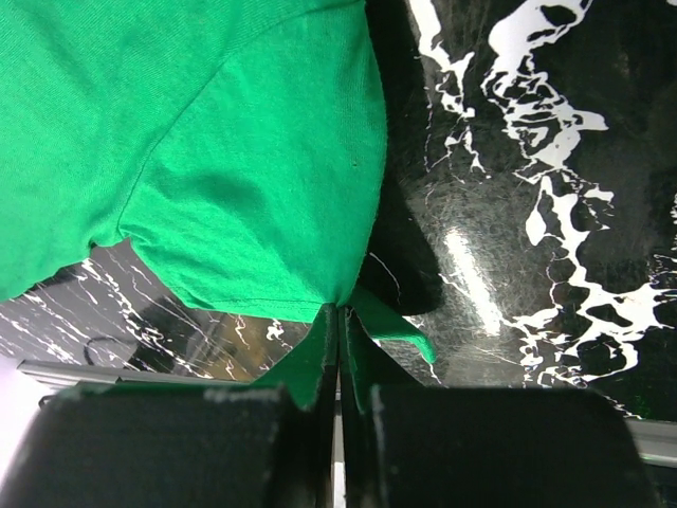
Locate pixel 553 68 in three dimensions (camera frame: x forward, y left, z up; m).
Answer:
(0.108, -0.055, 0.050)

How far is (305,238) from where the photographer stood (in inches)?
6.98

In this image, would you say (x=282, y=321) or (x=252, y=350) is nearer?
(x=282, y=321)

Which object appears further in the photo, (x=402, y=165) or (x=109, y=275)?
(x=109, y=275)

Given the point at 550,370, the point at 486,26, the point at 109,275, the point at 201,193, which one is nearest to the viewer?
the point at 486,26

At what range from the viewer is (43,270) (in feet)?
1.019

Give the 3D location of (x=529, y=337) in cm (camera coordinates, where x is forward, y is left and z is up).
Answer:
(19.3, -8.7, -3.7)

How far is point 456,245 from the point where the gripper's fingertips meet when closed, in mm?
56

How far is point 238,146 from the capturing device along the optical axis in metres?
0.161

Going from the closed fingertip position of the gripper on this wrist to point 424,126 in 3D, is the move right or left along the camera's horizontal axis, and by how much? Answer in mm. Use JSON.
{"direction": "right", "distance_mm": 28}

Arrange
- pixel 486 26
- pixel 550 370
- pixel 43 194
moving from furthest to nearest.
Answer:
pixel 43 194
pixel 550 370
pixel 486 26

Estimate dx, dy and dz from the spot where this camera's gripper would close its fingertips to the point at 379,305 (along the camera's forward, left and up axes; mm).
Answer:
(49, -19, -3)

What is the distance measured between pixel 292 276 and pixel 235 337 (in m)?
0.129

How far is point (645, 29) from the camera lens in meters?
0.095

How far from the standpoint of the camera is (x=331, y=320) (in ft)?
0.413

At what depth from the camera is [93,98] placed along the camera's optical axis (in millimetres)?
168

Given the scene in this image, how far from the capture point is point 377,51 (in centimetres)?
12.0

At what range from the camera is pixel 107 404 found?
3.3cm

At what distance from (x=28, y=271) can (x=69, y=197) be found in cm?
13.9

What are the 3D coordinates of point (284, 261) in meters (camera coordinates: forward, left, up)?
(0.195, 0.027, -0.002)

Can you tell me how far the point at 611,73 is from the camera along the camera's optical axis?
10.4 centimetres

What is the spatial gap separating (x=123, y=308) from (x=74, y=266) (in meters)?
0.052

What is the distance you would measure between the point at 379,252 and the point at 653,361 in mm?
128

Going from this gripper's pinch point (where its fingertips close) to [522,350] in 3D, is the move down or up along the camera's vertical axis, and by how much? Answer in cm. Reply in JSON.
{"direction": "down", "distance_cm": 2.6}

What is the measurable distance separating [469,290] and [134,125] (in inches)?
6.25

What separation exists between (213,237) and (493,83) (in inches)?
5.68

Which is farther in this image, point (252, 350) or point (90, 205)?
point (252, 350)
